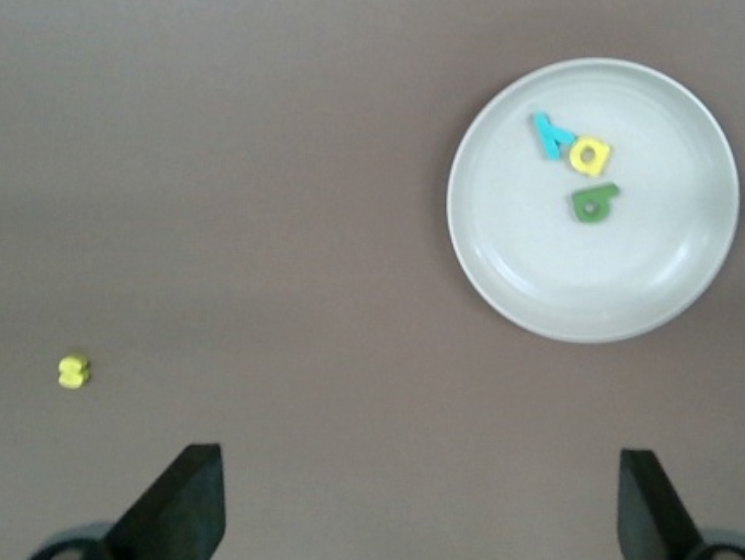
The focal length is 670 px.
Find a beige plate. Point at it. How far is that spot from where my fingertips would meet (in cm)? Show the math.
Where the fingertips would meet: at (427, 463), depth ≈ 16.4 cm
Beige plate: at (520, 287), depth ≈ 49.2 cm
Forward = object depth - fingertip depth = 49.2 - 16.4 = 32.8 cm
Right of the fingertips ≈ 4.6 cm
Down from the fingertips ≈ -0.9 cm
Straight-line distance = √(forward² + right² + down²) = √(32.8² + 4.6² + (-0.9)²) = 33.1 cm
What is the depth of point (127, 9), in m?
0.469
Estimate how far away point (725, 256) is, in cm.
46.5
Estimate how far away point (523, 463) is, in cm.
54.0
